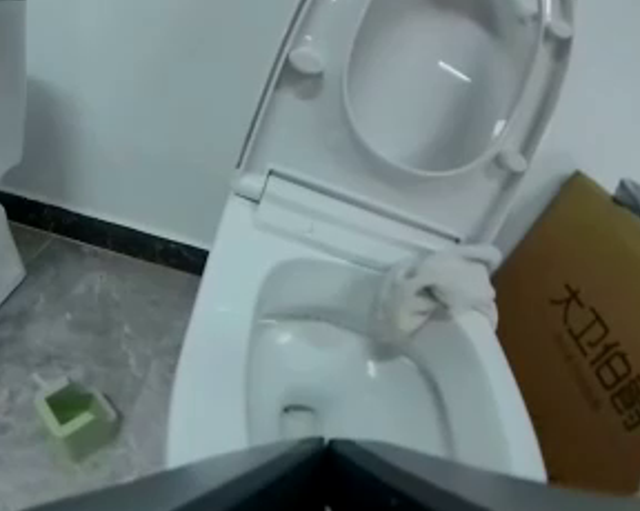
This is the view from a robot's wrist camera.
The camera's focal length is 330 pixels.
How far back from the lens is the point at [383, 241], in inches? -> 17.5 inches.
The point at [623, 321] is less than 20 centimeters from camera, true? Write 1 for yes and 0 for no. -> 0
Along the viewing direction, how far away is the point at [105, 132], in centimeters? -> 64.6 centimeters.
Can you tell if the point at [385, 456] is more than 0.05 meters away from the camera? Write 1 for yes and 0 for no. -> 1
